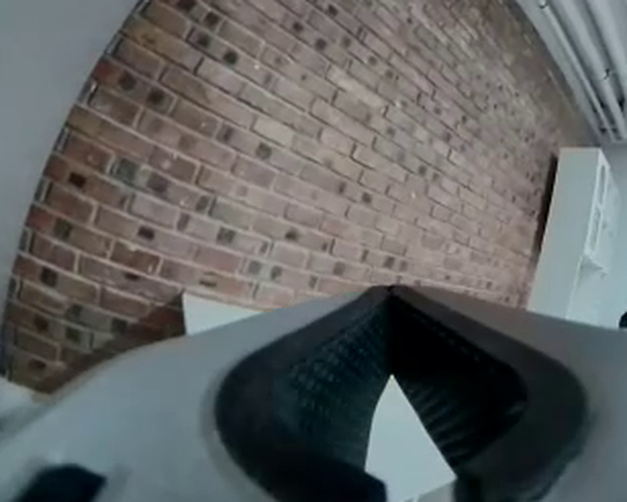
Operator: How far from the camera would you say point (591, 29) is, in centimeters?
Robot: Approx. 120.7 centimeters
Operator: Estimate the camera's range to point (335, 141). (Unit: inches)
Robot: Approx. 34.4 inches
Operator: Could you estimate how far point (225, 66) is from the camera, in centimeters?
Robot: Approx. 68.0 centimeters
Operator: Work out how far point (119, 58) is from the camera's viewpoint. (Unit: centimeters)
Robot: Approx. 57.7 centimeters
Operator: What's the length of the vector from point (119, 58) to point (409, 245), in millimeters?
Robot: Approx. 1051 millimeters
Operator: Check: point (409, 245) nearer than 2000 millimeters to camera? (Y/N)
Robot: Y
